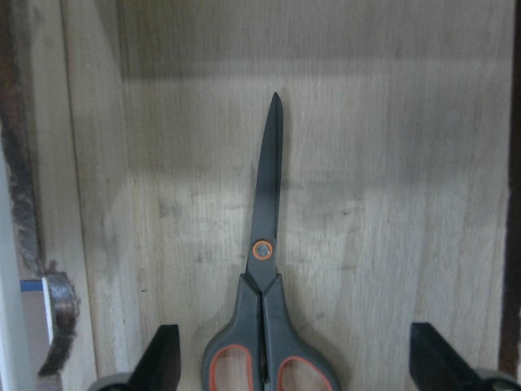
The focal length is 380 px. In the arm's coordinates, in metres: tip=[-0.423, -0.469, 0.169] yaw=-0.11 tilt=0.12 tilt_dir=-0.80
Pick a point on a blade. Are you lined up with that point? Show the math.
Blade: pixel (264, 220)
Where the gripper would land: (277, 288)
Gap right in the image ≈ -0.006 m
Gap up in the image ≈ 0.038 m
Image right, in the arm's axes = (cos(yaw), sin(yaw)) = (cos(-0.11), sin(-0.11)) = (0.994, -0.110)
Image up, in the arm's axes = (-sin(yaw), cos(yaw)) = (0.110, 0.994)
Move = gap right * image right + gap up * image up = -0.006 * (0.994, -0.110) + 0.038 * (0.110, 0.994) = (-0.002, 0.038) m
Goal = tip + move = (-0.423, -0.469) + (-0.002, 0.038) = (-0.425, -0.431) m
Length of the move = sqrt((-0.002)^2 + 0.038^2) = 0.038 m
Lined up (within 0.02 m)? 0.038 >= 0.02, so no
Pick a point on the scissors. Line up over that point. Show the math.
Scissors: pixel (259, 329)
Where the gripper would land: (277, 288)
Gap right in the image ≈ -0.011 m
Gap up in the image ≈ -0.023 m
Image right, in the arm's axes = (cos(yaw), sin(yaw)) = (cos(-0.11), sin(-0.11)) = (0.994, -0.110)
Image up, in the arm's axes = (-sin(yaw), cos(yaw)) = (0.110, 0.994)
Move = gap right * image right + gap up * image up = -0.011 * (0.994, -0.110) + (-0.023) * (0.110, 0.994) = (-0.013, -0.022) m
Goal = tip + move = (-0.423, -0.469) + (-0.013, -0.022) = (-0.436, -0.491) m
Length of the move = sqrt((-0.013)^2 + (-0.022)^2) = 0.026 m
Lined up before moving (within 0.02 m)? 0.026 >= 0.02, so no
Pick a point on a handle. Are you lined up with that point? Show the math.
Handle: pixel (286, 346)
Where the gripper would land: (277, 288)
Gap right in the image ≈ 0.005 m
Gap up in the image ≈ -0.034 m
Image right, in the arm's axes = (cos(yaw), sin(yaw)) = (cos(-0.11), sin(-0.11)) = (0.994, -0.110)
Image up, in the arm's axes = (-sin(yaw), cos(yaw)) = (0.110, 0.994)
Move = gap right * image right + gap up * image up = 0.005 * (0.994, -0.110) + (-0.034) * (0.110, 0.994) = (0.001, -0.034) m
Goal = tip + move = (-0.423, -0.469) + (0.001, -0.034) = (-0.422, -0.503) m
Length of the move = sqrt(0.001^2 + (-0.034)^2) = 0.034 m
Lined up (within 0.02 m)? 0.034 >= 0.02, so no
